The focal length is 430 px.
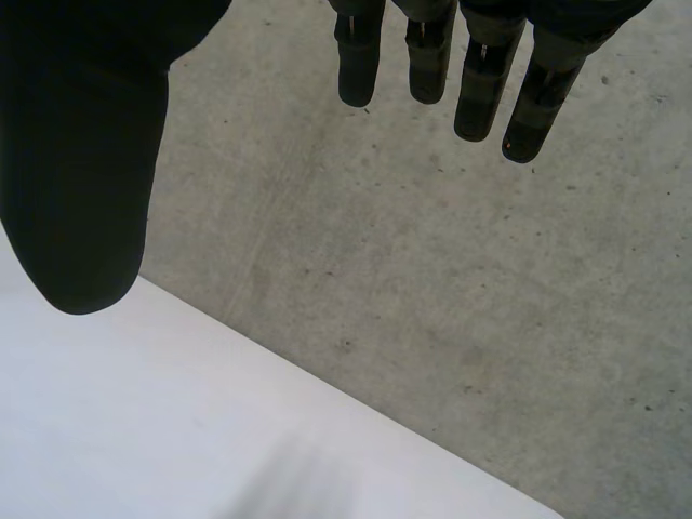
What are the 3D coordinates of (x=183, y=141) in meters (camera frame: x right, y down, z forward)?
(-0.276, -0.200, 0.737)

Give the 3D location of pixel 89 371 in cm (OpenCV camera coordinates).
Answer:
(-28.8, 13.1, 48.1)

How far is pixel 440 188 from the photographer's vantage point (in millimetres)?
652

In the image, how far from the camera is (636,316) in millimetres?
609

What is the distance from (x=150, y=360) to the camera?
548mm

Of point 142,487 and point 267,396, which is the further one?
point 267,396

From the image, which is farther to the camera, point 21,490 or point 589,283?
point 589,283

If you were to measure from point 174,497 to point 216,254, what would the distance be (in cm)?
43.6

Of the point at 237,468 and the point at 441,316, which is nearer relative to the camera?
the point at 237,468

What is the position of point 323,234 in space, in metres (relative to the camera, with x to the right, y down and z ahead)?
(-0.030, -0.036, 0.698)

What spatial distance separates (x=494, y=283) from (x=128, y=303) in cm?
57.2

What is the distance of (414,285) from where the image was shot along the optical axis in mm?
674

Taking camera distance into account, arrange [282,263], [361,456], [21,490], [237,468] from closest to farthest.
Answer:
[21,490]
[237,468]
[361,456]
[282,263]

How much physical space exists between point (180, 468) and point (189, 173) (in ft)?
1.629

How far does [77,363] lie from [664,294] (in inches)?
30.41

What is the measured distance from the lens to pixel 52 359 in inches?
18.76

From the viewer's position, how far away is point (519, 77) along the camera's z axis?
612 mm

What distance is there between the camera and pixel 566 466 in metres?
0.651

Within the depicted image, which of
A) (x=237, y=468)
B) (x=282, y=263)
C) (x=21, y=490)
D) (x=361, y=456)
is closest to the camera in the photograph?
(x=21, y=490)

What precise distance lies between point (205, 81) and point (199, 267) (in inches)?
12.54

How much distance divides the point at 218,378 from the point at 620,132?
653 mm

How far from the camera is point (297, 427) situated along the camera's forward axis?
55.6 cm

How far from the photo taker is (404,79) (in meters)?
0.649
